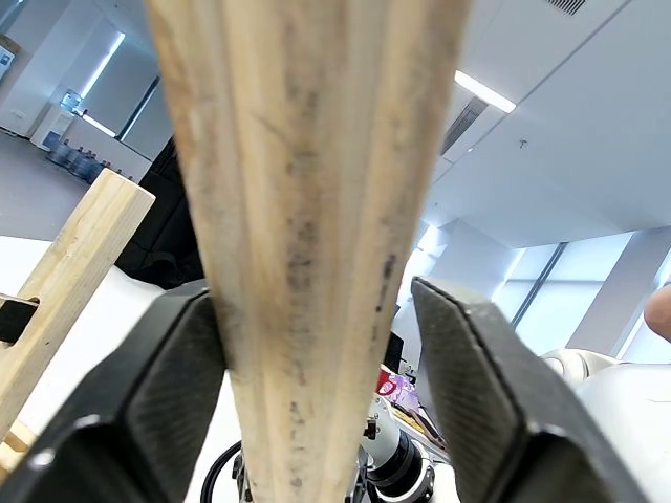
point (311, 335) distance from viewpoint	2.7 inches.
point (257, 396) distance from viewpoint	3.3 inches.
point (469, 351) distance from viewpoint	2.5 inches.
